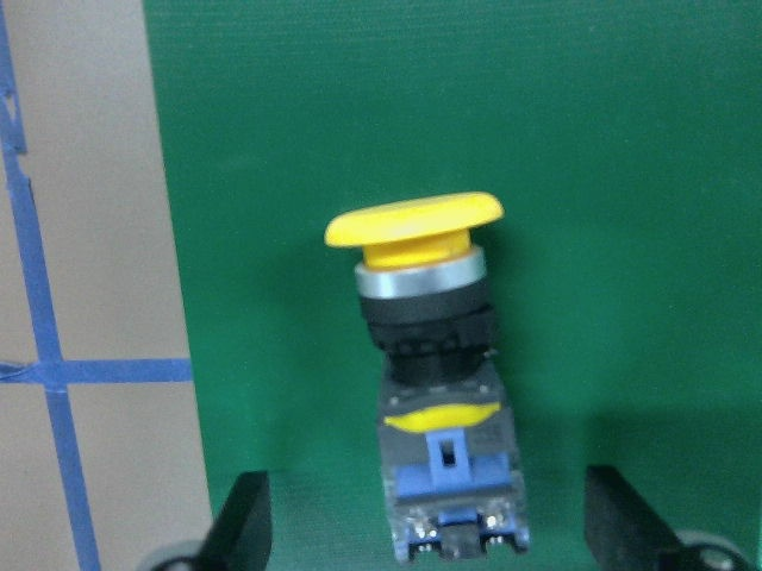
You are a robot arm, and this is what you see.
What's the overall length of the yellow button at column 424, row 231 in inches? Tell me briefly.
Around 1.5 inches long.
Looking at this photo, what's the depth of the yellow button at column 424, row 231 in inches? Answer in a sentence.
The yellow button at column 424, row 231 sits about 4.8 inches away.
